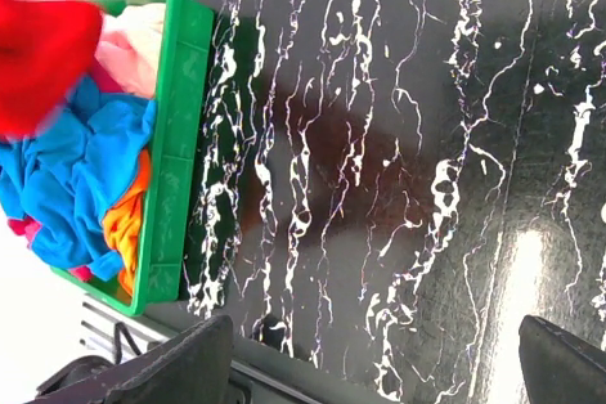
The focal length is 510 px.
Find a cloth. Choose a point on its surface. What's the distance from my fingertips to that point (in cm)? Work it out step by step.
Where the fingertips would meet: at (373, 328), depth: about 14.9 cm
Cloth: at (27, 50), depth: about 43.3 cm
Ahead = object depth - fingertip depth = 43.3 - 14.9 = 28.4 cm
Right of the fingertips: about -30.4 cm
Down from the fingertips: about -20.4 cm
Distance = sqrt(ahead^2 + right^2 + down^2) = sqrt(28.4^2 + (-30.4)^2 + (-20.4)^2) = 46.3 cm
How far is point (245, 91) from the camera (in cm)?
53.9
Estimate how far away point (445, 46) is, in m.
0.393
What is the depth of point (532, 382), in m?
0.140
